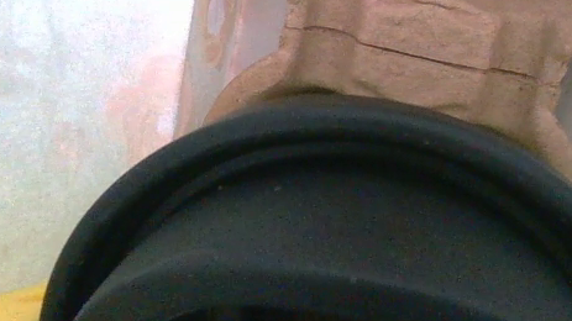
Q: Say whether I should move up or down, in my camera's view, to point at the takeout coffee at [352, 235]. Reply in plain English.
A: To line up on the takeout coffee at [352, 235], the camera view shows the gripper should go up.
